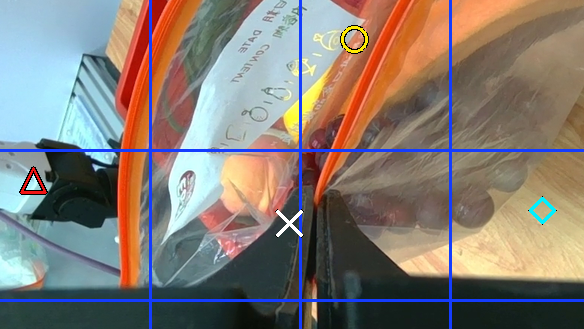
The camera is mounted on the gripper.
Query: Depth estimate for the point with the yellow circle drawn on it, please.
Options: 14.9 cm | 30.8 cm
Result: 14.9 cm
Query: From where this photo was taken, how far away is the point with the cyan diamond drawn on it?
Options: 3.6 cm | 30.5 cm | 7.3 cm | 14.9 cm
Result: 30.5 cm
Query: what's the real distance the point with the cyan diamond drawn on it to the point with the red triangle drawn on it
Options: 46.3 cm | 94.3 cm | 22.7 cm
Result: 46.3 cm
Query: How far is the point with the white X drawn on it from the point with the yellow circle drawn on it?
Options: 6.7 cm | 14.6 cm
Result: 6.7 cm
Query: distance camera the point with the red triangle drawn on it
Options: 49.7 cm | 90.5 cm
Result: 49.7 cm
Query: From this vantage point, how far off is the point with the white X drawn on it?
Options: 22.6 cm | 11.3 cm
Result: 11.3 cm
